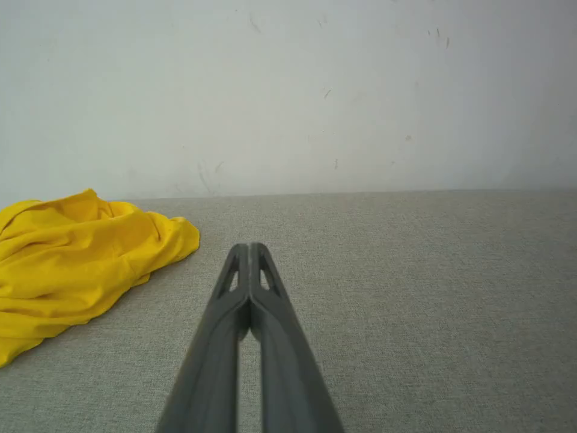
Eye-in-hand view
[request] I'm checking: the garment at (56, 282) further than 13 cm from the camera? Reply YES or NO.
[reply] YES
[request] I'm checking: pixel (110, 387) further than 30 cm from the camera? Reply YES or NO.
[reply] NO
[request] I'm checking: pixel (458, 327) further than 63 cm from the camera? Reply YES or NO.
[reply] NO
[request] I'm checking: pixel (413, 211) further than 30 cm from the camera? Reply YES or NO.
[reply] YES
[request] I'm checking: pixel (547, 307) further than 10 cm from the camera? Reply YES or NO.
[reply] YES
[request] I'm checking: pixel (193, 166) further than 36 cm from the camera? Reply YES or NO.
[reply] YES
